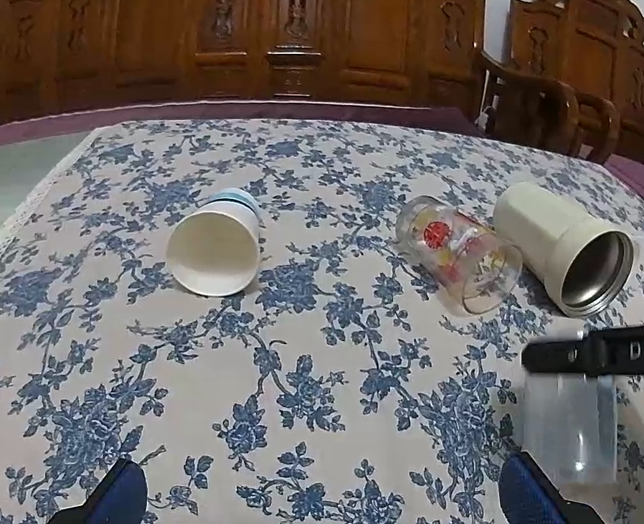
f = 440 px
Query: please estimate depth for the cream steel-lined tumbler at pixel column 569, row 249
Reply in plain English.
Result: The cream steel-lined tumbler at pixel column 569, row 249 lies at roughly 31.9 cm from the camera.
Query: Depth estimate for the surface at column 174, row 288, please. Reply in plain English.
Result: Relative to the camera, the surface at column 174, row 288 sits at a depth of 33.8 cm.
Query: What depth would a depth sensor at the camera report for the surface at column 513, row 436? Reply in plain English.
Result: From where the picture was taken, the surface at column 513, row 436 is about 24.6 cm away.
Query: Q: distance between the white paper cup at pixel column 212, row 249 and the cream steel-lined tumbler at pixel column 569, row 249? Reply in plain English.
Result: Taking depth into account, the white paper cup at pixel column 212, row 249 and the cream steel-lined tumbler at pixel column 569, row 249 are 28.1 cm apart.
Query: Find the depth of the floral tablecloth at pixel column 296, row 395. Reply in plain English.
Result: The distance between the lens and the floral tablecloth at pixel column 296, row 395 is 26.2 cm.
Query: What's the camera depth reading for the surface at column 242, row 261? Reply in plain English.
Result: The surface at column 242, row 261 has a depth from the camera of 32.5 cm.
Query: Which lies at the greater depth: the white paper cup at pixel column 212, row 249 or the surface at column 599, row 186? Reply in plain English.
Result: Looking at the white paper cup at pixel column 212, row 249 and the surface at column 599, row 186, the one further back is the surface at column 599, row 186.
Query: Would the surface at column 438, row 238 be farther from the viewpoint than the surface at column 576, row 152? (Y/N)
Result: N
